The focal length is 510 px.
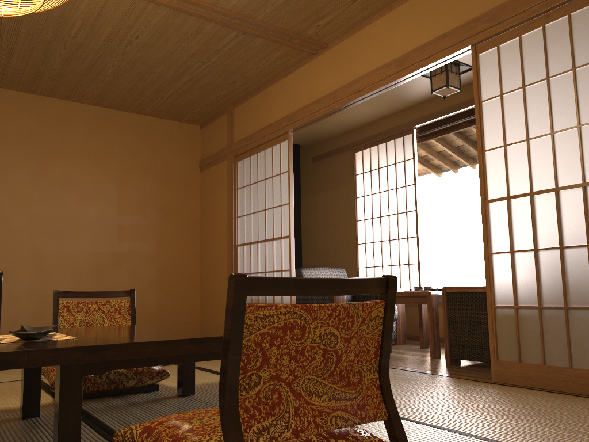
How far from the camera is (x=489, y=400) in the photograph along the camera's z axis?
7.62 feet

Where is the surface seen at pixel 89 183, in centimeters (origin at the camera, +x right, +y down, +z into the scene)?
(-211, -49, 526)

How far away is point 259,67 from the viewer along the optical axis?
14.9 feet

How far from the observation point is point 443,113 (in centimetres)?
523

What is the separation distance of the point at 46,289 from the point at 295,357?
14.7ft

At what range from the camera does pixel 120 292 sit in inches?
127

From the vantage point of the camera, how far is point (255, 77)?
4757 millimetres

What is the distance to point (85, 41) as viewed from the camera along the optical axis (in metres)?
4.01

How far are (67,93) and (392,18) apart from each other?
3.28 m

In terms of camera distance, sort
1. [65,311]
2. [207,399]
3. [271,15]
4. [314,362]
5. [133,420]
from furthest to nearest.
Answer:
1. [271,15]
2. [65,311]
3. [207,399]
4. [133,420]
5. [314,362]

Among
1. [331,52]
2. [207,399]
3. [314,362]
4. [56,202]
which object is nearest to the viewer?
[314,362]

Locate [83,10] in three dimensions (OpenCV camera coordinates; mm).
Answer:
(-1483, -1551, 3578)

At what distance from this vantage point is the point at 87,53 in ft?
13.8

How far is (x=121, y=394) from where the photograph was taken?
2610mm

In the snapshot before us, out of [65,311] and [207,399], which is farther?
[65,311]

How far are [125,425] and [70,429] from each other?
0.45 m

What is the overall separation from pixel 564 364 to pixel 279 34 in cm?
375

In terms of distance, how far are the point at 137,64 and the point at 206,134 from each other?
1.58 meters

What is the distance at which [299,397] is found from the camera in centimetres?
114

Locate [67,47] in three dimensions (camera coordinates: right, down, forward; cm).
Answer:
(-183, -148, 411)

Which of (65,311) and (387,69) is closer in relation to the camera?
(65,311)

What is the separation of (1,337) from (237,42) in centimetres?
303

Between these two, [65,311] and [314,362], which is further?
[65,311]
